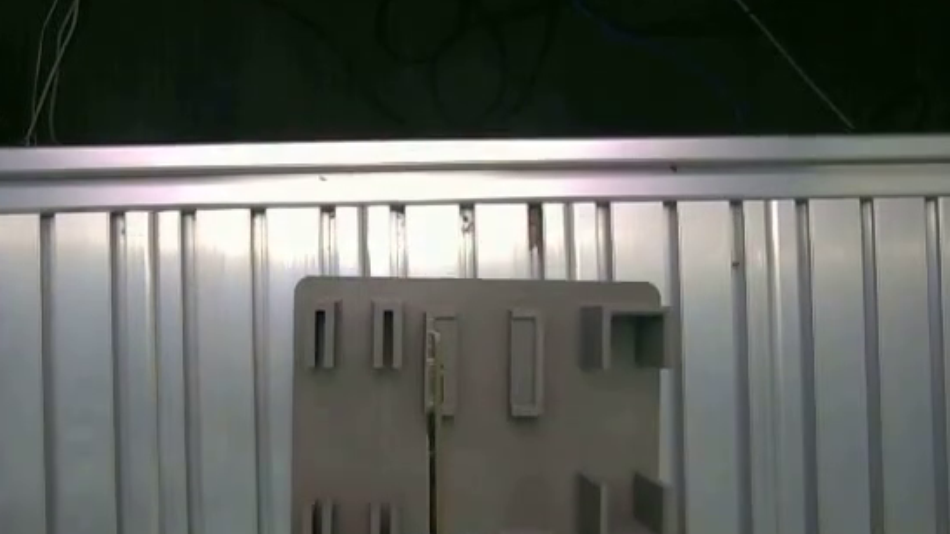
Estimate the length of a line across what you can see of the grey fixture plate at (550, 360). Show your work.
Actual size: about 20.6 cm
Opposite edges: (293, 452), (658, 455)
Size in the image = sqrt((658 - 293)^2 + (455 - 452)^2) = 365 px
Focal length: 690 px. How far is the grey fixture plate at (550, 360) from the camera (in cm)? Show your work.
Depth = focal length * actual size / size in the image = 690 * 20.6 / 365 = 38.9 cm
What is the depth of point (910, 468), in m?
0.402
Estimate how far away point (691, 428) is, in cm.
39.8
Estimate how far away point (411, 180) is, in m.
0.396
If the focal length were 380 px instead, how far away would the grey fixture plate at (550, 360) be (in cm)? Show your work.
Depth = focal length * actual size / size in the image = 380 * 20.6 / 365 = 21.4 cm
